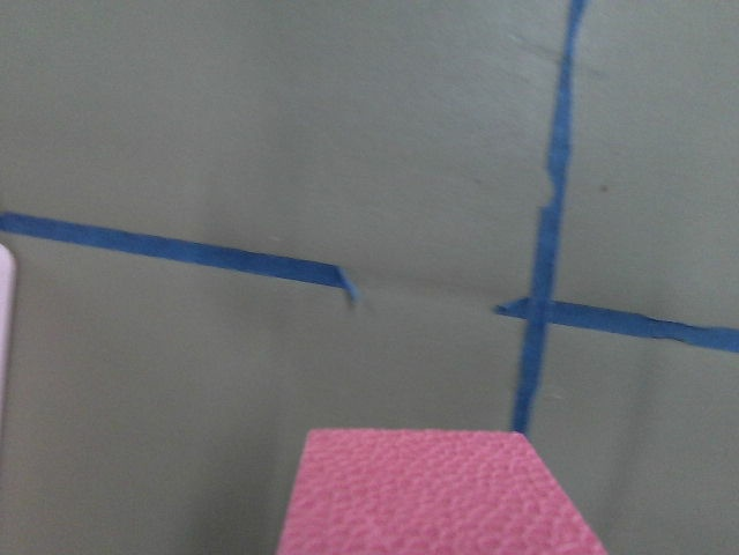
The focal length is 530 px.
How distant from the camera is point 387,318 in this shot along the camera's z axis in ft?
0.804

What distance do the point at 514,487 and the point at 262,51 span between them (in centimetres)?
22.3

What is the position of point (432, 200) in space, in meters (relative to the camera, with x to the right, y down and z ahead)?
(0.028, -0.034, 0.245)

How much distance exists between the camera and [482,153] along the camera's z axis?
24.3 cm

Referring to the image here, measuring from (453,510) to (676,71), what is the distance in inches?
9.00

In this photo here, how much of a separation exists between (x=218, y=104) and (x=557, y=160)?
159mm

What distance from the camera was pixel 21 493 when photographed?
0.842ft

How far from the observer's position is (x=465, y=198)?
0.243 m

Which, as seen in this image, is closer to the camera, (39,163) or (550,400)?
(550,400)

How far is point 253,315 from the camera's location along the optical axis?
0.820 feet

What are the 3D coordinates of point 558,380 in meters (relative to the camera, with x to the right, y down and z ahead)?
(0.084, 0.047, 0.239)

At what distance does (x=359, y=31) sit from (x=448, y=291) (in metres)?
0.128

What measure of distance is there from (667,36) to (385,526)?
24.6 cm

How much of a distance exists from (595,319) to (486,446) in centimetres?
14.3

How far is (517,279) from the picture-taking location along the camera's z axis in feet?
0.791

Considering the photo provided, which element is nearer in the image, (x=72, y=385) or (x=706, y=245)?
(x=706, y=245)

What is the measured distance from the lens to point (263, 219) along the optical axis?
25.1 cm

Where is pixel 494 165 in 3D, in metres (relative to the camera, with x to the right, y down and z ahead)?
(0.056, -0.050, 0.243)

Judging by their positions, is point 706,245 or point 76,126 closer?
point 706,245

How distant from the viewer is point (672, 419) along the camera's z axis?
0.235 m

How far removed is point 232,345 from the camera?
251mm
